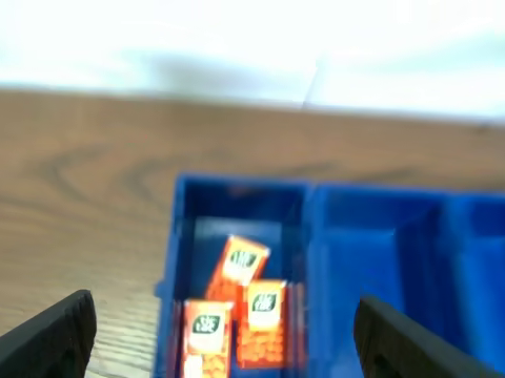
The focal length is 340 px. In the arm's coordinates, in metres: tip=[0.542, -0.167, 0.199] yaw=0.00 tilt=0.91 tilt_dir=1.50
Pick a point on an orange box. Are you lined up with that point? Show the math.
Orange box: at (207, 326)
Spot straight below the gripper: (209, 335)
Offset right in the image ≈ -0.002 m
Offset up in the image ≈ 0.006 m
Image right, in the arm's axes = (cos(yaw), sin(yaw)) = (cos(0.00), sin(0.00)) = (1.000, 0.000)
Image up, in the arm's axes = (-sin(yaw), cos(yaw)) = (0.000, 1.000)
Move = offset right × image right + offset up × image up = -0.002 × (1.000, 0.000) + 0.006 × (0.000, 1.000) = (-0.002, 0.006) m
Goal = tip + move = (0.542, -0.167) + (-0.002, 0.006) = (0.540, -0.161) m
Distance to move = √((-0.002)² + 0.006²) = 0.006 m
Lined up (within 0.02 m)? 0.006 < 0.02, so yes
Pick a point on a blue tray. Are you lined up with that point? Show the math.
Blue tray: at (452, 253)
Spot straight below the gripper: (209, 335)
Offset right in the image ≈ 0.161 m
Offset up in the image ≈ 0.056 m
Image right, in the arm's axes = (cos(yaw), sin(yaw)) = (cos(0.00), sin(0.00)) = (1.000, 0.000)
Image up, in the arm's axes = (-sin(yaw), cos(yaw)) = (0.000, 1.000)
Move = offset right × image right + offset up × image up = 0.161 × (1.000, 0.000) + 0.056 × (0.000, 1.000) = (0.161, 0.056) m
Goal = tip + move = (0.542, -0.167) + (0.161, 0.056) = (0.703, -0.111) m
Distance to move = √(0.161² + 0.056²) = 0.170 m
Lined up (within 0.02 m)? 0.170 ≥ 0.02, so no
